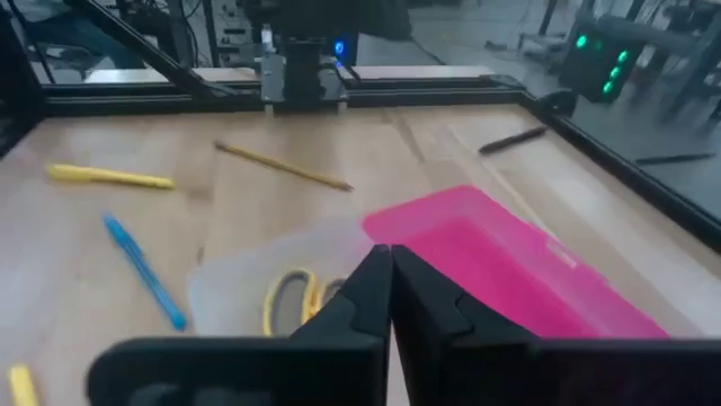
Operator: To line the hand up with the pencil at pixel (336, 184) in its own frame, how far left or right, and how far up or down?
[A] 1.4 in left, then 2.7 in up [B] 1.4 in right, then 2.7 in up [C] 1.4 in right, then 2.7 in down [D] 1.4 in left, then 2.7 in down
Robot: [D] 1.4 in left, then 2.7 in down
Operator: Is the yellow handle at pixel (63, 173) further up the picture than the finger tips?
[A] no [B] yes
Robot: [B] yes
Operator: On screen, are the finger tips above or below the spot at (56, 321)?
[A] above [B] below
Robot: [A] above
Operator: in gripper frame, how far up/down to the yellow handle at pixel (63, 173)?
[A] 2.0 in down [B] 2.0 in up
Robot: [A] 2.0 in down
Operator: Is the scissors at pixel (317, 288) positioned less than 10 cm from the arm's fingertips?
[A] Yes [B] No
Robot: [B] No
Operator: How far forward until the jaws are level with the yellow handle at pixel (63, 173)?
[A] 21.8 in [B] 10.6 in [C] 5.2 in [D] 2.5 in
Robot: [B] 10.6 in
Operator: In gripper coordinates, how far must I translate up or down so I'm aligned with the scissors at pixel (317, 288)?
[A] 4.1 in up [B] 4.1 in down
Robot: [B] 4.1 in down
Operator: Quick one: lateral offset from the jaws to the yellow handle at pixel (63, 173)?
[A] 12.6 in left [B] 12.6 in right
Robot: [A] 12.6 in left
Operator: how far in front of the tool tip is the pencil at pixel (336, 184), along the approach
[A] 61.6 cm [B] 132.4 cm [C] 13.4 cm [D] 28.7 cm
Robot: [D] 28.7 cm
